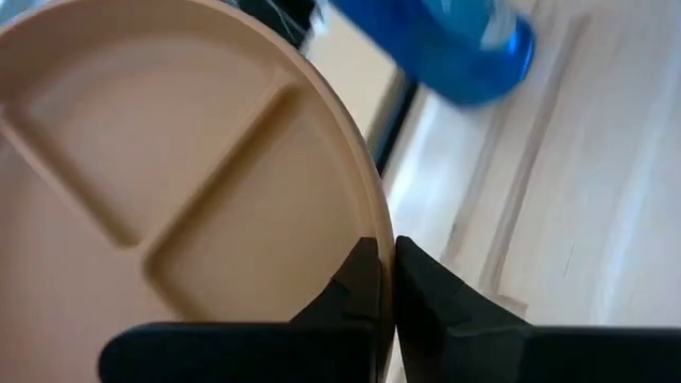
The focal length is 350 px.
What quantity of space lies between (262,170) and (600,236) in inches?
8.20

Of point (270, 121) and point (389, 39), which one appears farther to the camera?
point (389, 39)

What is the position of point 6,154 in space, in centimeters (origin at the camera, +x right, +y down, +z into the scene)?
(-13.2, -1.5, 13.8)

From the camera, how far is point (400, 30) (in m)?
0.293

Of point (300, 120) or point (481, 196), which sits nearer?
point (300, 120)

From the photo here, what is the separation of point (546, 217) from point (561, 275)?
42 millimetres

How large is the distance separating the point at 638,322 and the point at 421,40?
24.8 centimetres

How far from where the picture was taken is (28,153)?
134 mm

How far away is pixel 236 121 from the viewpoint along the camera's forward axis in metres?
0.121

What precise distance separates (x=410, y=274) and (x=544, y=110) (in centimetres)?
26.2

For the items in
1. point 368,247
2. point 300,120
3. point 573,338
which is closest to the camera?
point 573,338

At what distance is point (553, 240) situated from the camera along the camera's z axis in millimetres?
230

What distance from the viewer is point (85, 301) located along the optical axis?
13.3 cm

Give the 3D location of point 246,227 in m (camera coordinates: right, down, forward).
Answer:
(-0.033, 0.013, 0.122)

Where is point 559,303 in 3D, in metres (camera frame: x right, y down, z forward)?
(0.136, 0.069, 0.211)

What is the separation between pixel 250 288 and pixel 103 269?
0.196ft

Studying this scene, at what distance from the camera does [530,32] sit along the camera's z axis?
319 mm

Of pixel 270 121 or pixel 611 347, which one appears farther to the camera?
pixel 270 121

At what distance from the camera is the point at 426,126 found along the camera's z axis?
1.305 feet

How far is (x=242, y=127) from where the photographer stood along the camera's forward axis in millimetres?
118

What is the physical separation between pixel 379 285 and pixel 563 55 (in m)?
0.304

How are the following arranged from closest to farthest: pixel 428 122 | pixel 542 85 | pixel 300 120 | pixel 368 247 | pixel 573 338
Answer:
1. pixel 573 338
2. pixel 368 247
3. pixel 300 120
4. pixel 542 85
5. pixel 428 122

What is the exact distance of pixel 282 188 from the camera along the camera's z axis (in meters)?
0.119
